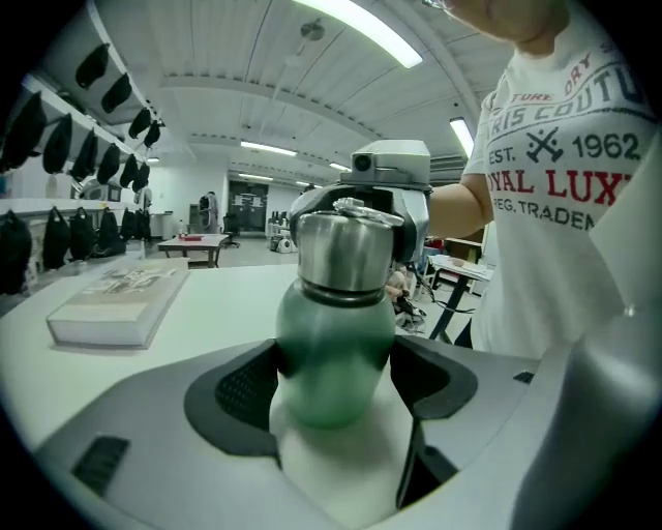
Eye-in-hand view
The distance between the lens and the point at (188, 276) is 0.28 m.
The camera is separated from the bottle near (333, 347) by 0.08 m.
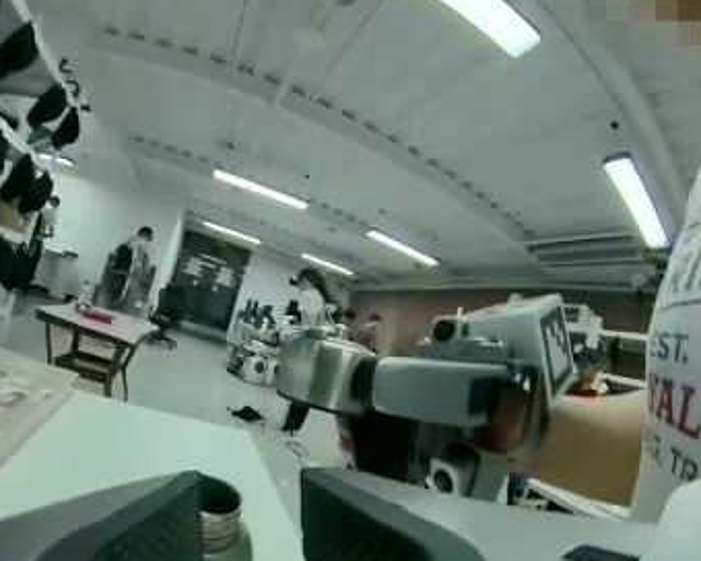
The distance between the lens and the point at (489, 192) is 3.40 m.
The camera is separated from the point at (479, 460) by 0.19 m.
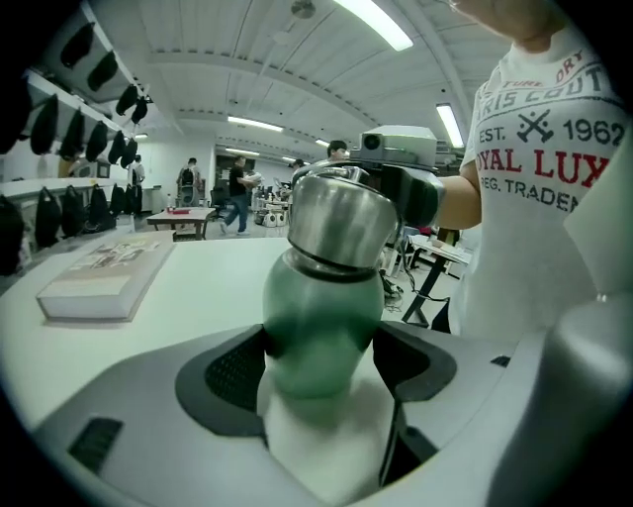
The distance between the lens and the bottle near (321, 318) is 0.08 m.
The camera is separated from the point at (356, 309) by 0.08 m.
